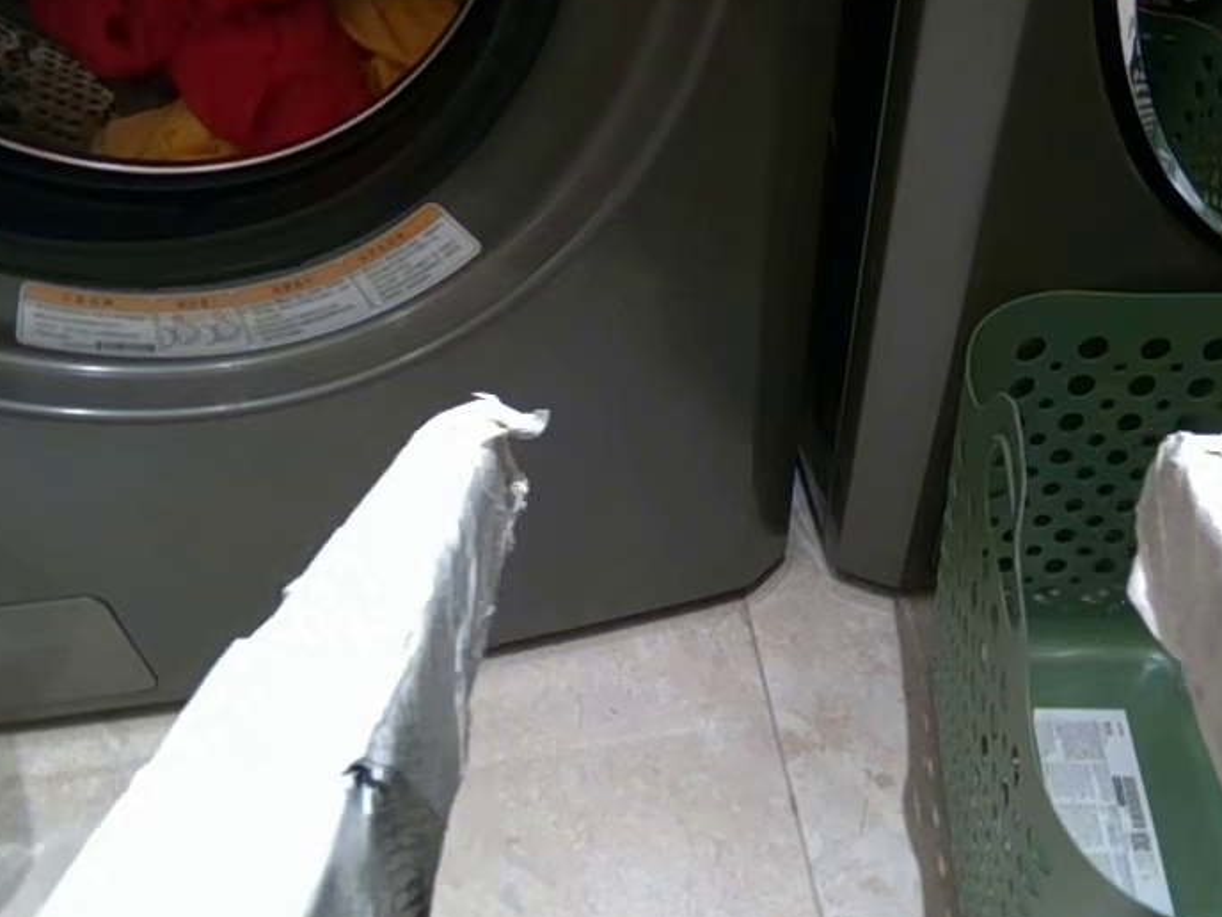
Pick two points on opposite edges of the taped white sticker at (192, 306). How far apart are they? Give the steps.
Real size ≈ 23.7 cm
Endpoints: (20, 341), (480, 249)
Apparent size = √((480 - 20)² + (341 - 249)²) = 469 px
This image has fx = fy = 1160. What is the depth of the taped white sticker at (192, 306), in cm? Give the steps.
Depth = focal length · real size / apparent size = 1160 · 23.7 / 469 = 58.6 cm
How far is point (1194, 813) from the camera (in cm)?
78.2
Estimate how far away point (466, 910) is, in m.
0.742
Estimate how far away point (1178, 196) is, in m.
0.626
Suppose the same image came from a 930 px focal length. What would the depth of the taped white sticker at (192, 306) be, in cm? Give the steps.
Depth = focal length · real size / apparent size = 930 · 23.7 / 469 = 47.0 cm
